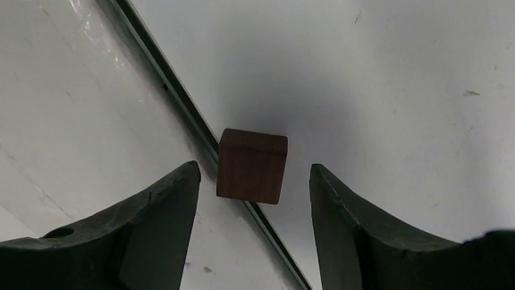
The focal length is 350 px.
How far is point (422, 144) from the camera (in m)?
0.157
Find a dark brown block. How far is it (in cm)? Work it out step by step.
Location: (251, 157)
Edges: (246, 200), (255, 132)
Size in the image = √((255 − 246)² + (200 − 132)²) = 69 px
Real size ≈ 3.1 cm
Distance = focal length × real size / size in the image = 350 × 3.1 / 69 = 15.7 cm
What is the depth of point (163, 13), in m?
0.136
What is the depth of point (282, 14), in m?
0.134
